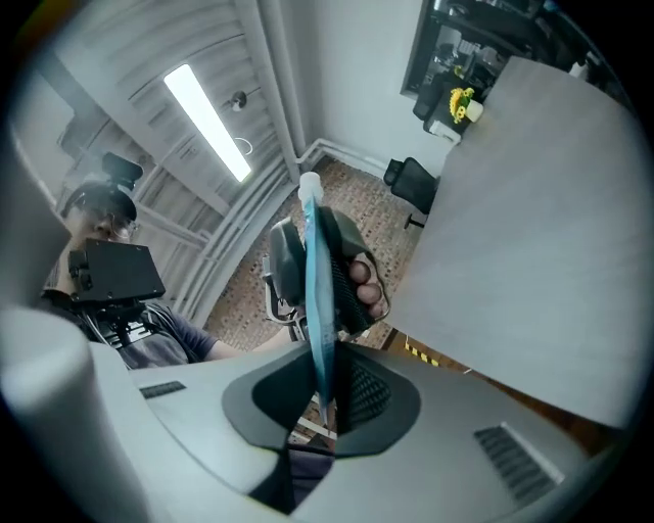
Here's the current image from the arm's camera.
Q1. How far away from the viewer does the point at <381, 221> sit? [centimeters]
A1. Depth: 207.8 centimeters.

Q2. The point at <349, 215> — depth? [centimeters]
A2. About 212.2 centimeters from the camera.

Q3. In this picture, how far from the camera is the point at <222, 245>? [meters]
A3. 1.736 meters.

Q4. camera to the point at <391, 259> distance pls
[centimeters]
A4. Somewhere near 194.6 centimeters.

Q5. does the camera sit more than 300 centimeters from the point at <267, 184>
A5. No

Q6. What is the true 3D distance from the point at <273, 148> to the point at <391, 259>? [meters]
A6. About 2.450 meters.

